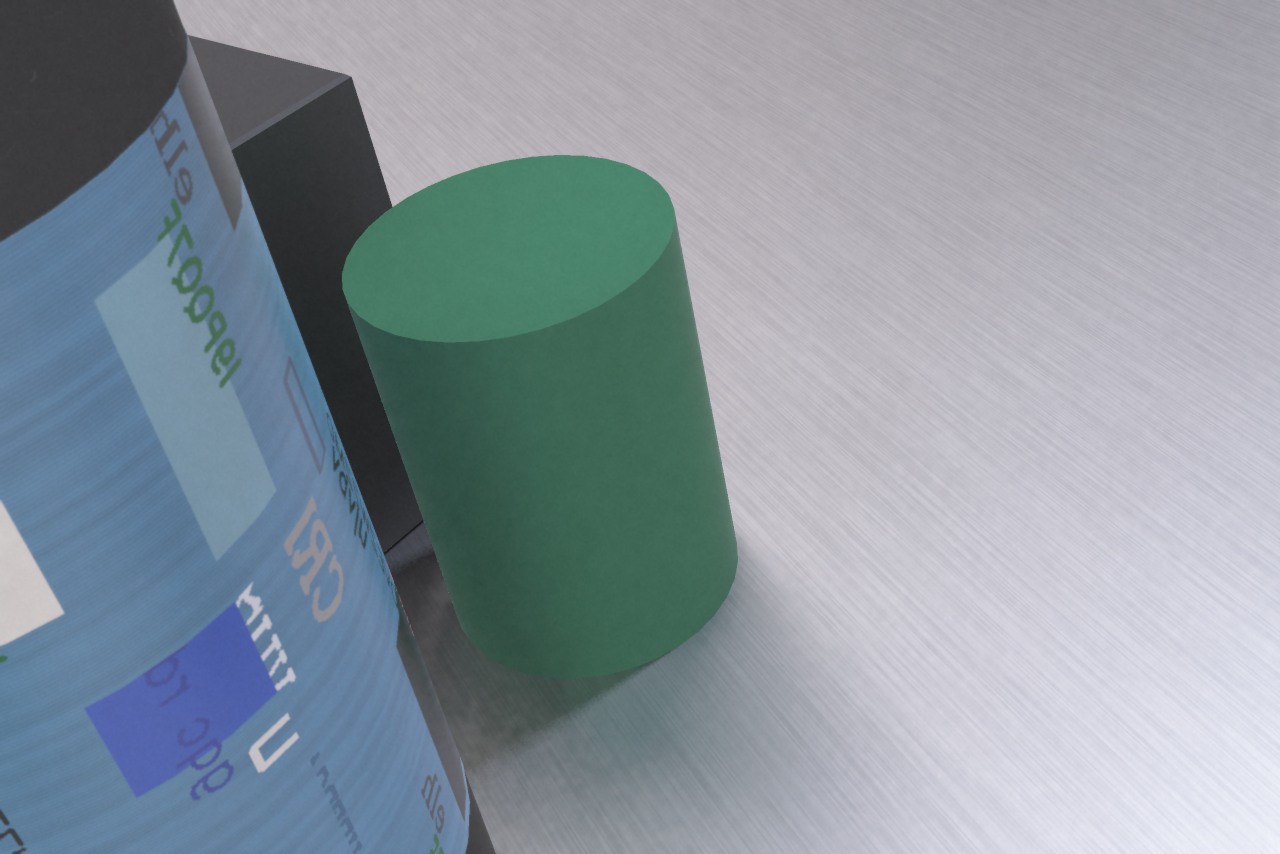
Taking its longest dimension, the cylinder measures about 4 inches.
The distance from the camera to the cylinder is 10 inches.
The real width of the cylinder is roughly 2 inches.
